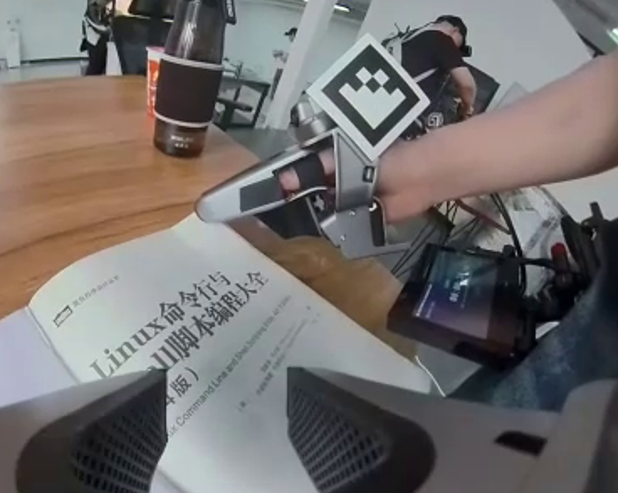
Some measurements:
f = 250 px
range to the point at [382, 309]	30.9 cm
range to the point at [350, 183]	18.1 cm
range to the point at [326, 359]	18.2 cm
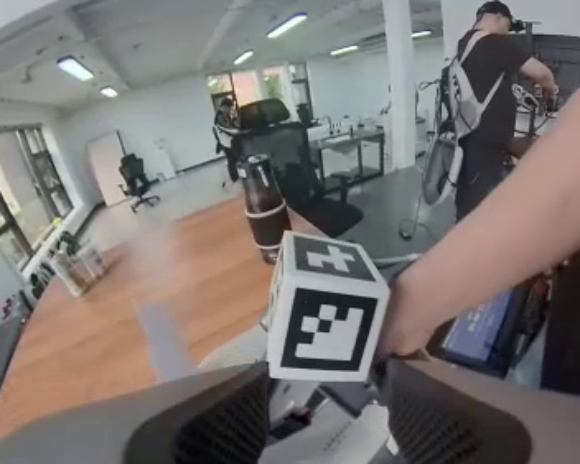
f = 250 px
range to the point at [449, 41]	246.8 cm
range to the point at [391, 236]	194.3 cm
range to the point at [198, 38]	369.3 cm
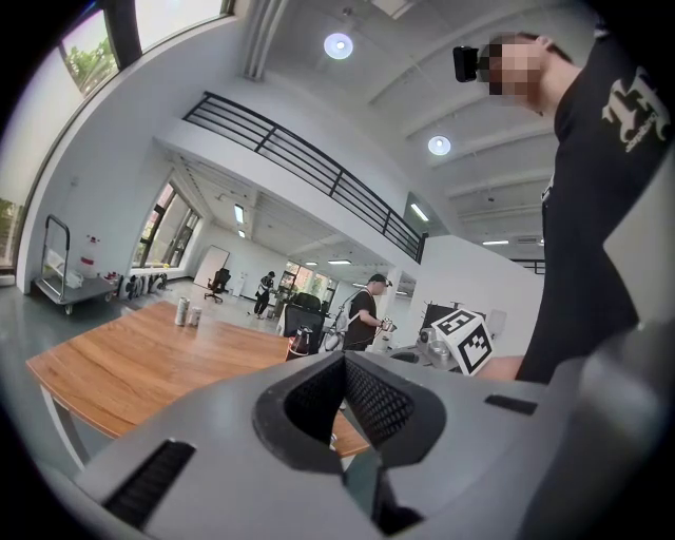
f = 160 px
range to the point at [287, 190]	229.0 cm
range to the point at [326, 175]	277.7 cm
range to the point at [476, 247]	306.1 cm
